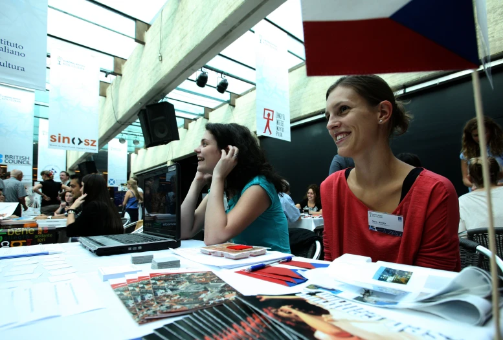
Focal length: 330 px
Is the spot at [256, 237] further away from the camera than the name badge @ [386, 223]?
Yep.
Is the laptop keyboard further away from the camera than the spot at [417, 37]?
Yep.
Is the spot at [380, 40] further away from the camera than the spot at [349, 114]?
Nope.
Estimate, in the real 3D scene, the distance from the laptop keyboard @ [134, 238] to the name badge @ [386, 223]. I need it in meters. Reply in plain English.
I get 0.840 meters.
Between the spot at [349, 114] and the spot at [256, 237], what's the distance? I need it in meters. Reply in plain English.
Straight line: 0.517 meters.
